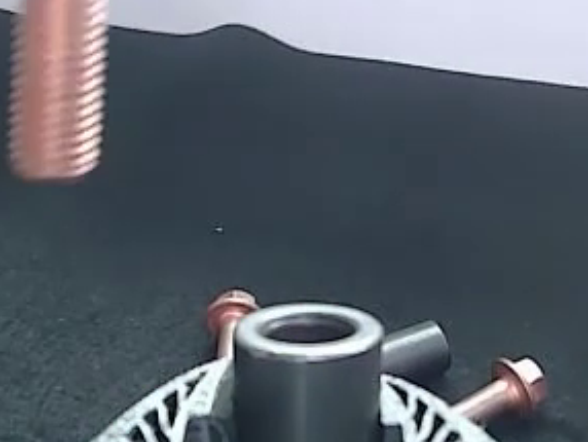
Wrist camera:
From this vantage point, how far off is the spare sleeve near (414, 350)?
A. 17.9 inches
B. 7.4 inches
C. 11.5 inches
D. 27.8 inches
C.
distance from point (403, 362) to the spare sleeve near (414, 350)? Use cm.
0.6 centimetres
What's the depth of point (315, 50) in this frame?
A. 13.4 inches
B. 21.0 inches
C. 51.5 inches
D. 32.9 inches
B.
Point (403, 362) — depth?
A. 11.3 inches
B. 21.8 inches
A.
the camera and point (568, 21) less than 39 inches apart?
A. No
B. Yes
B.
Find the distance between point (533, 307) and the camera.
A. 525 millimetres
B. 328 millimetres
B.
